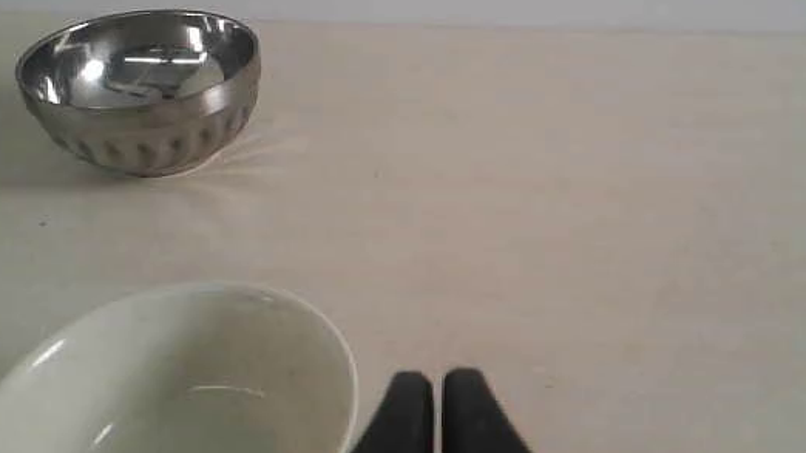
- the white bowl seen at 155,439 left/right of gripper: left
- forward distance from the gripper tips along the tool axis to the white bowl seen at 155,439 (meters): 0.16
